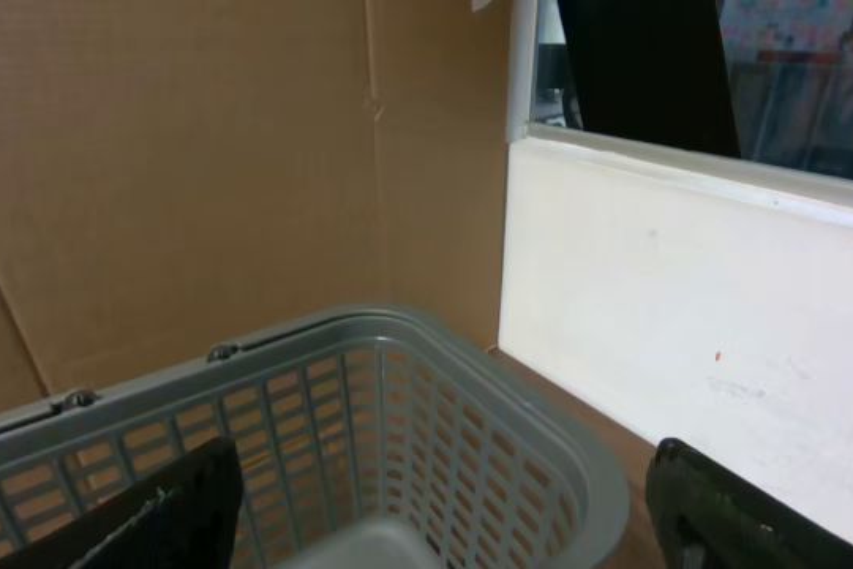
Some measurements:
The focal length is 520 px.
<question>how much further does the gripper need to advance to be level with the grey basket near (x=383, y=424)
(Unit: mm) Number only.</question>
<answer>314</answer>
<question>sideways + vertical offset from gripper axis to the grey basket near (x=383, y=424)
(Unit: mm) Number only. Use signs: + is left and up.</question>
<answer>[56, -266]</answer>
